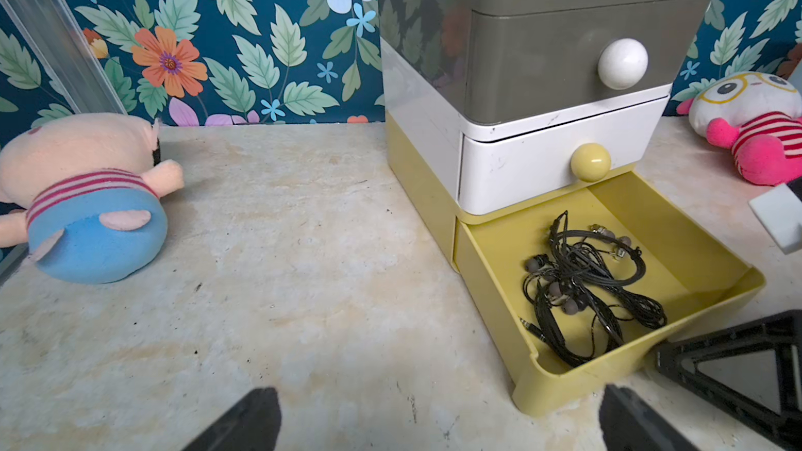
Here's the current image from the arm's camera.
the white drawer at <512, 169> distance (gripper tips):
18 centimeters
gripper tip distance to the bottom drawer at <698, 279>:
29 centimeters
